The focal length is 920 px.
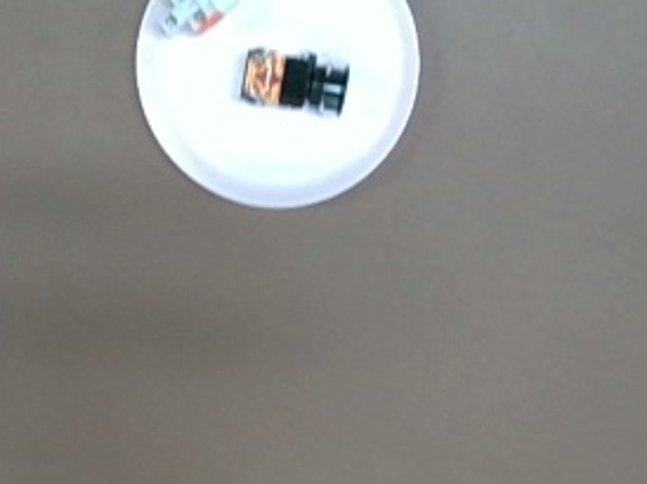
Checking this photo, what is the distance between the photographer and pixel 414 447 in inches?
26.11

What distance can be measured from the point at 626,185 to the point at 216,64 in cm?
29.0

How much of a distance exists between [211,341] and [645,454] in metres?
0.323

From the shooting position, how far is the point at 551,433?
2.174ft

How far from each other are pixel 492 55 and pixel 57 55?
0.291 metres

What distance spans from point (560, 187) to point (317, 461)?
0.259 metres

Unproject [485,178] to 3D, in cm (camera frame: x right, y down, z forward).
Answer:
(10.9, -4.3, 62.8)

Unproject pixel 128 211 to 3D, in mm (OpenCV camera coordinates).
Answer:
(-135, -21, 628)

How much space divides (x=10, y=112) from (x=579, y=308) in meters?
0.415

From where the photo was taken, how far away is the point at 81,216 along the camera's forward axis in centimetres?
62.8

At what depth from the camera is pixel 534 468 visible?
668 millimetres

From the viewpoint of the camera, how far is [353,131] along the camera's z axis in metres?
0.616

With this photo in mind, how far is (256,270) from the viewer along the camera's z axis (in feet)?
2.091

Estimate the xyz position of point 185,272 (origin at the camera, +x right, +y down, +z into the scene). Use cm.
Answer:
(-9.7, 2.2, 63.7)

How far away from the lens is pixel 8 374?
648 mm

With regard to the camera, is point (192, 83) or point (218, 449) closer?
point (192, 83)

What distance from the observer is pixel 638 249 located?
63.9cm

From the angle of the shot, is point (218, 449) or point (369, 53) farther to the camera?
point (218, 449)

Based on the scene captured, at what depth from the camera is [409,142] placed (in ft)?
2.042

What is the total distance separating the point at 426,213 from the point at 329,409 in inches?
6.16

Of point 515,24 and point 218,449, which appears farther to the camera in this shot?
point 218,449
